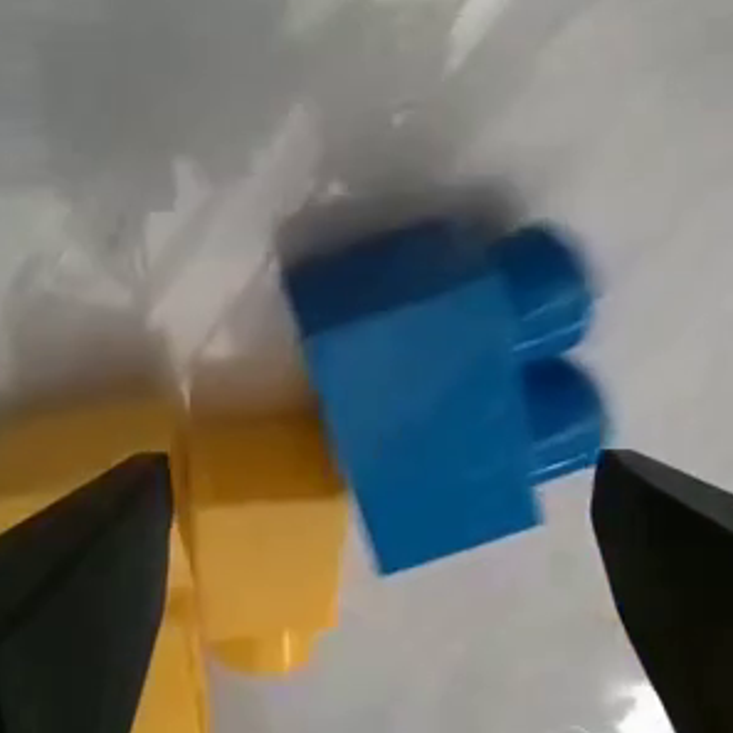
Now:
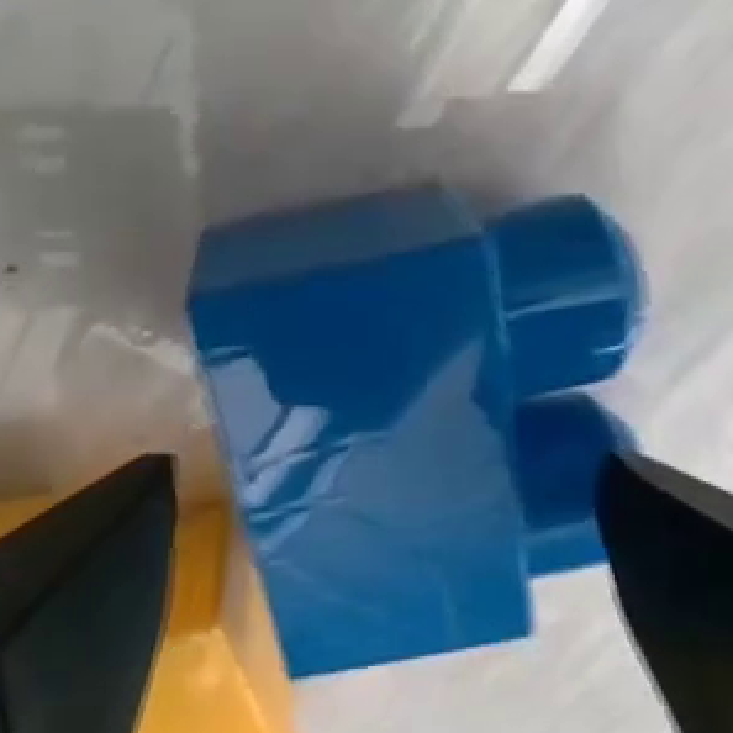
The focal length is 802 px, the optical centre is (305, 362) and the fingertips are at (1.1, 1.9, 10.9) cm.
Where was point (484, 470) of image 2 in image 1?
[498, 426]
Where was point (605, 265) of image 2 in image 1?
[570, 274]
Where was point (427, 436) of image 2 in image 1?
[460, 413]
